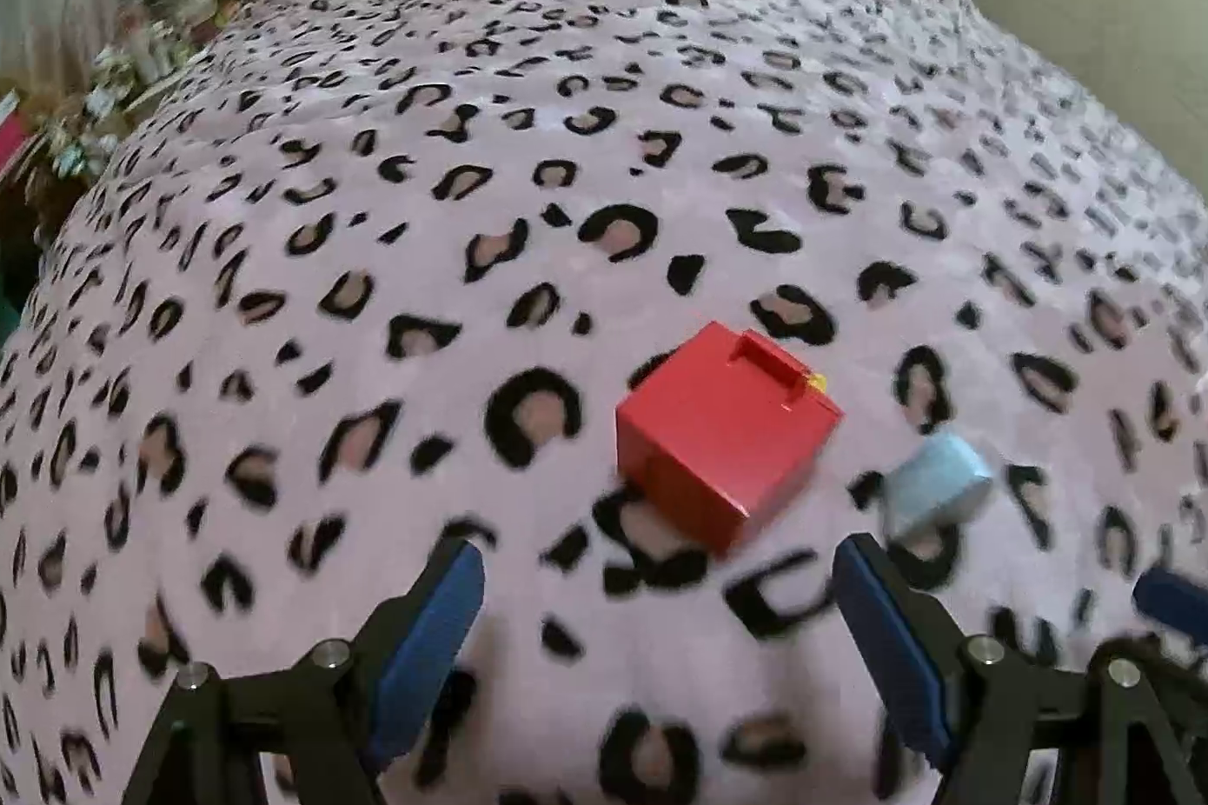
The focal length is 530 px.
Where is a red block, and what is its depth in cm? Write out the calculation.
Location: (724, 430)
Opposite edges: (652, 504), (796, 360)
Apparent span = sqrt((796 - 652)**2 + (504 - 360)**2) = 204 px
True span ~ 6.1 cm
Depth = focal length * true span / apparent span = 530 * 6.1 / 204 = 15.8 cm
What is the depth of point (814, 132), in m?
0.29
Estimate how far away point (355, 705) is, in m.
0.06
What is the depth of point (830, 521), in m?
0.17
